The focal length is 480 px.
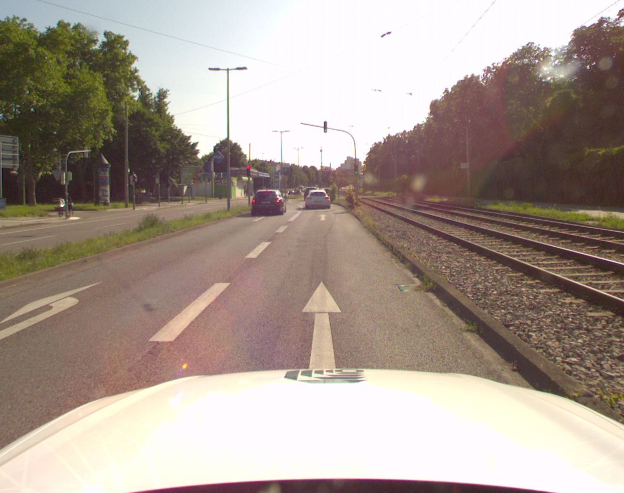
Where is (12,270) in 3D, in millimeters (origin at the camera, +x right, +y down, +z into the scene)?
(-5439, 389, 9016)

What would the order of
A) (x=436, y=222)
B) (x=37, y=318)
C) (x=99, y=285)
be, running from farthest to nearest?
1. (x=436, y=222)
2. (x=99, y=285)
3. (x=37, y=318)

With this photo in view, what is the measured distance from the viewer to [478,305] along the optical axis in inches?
243

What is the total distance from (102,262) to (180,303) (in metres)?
5.01

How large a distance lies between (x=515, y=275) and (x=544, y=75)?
1560 inches

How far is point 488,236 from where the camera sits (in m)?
14.6

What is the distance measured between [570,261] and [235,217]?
19656 millimetres

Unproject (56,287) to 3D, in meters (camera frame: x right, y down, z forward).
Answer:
(-4.31, 0.64, 8.37)

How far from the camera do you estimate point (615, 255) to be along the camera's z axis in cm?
1045

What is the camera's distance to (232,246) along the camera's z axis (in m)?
13.6

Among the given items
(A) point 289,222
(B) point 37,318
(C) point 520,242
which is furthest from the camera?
(A) point 289,222

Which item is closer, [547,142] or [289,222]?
[289,222]

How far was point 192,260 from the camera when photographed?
1115 cm

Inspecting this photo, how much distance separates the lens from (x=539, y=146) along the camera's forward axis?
101ft

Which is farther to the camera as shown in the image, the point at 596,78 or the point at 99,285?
the point at 596,78

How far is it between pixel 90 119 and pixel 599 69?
4701 centimetres

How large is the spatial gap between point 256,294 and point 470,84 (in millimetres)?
41250

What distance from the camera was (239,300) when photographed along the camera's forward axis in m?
7.17

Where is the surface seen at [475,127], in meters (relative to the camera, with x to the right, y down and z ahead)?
(14.75, -10.66, 42.64)

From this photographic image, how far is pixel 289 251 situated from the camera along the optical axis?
12346mm

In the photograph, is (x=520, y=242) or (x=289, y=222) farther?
(x=289, y=222)

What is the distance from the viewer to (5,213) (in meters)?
33.7

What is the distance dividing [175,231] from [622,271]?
1343cm
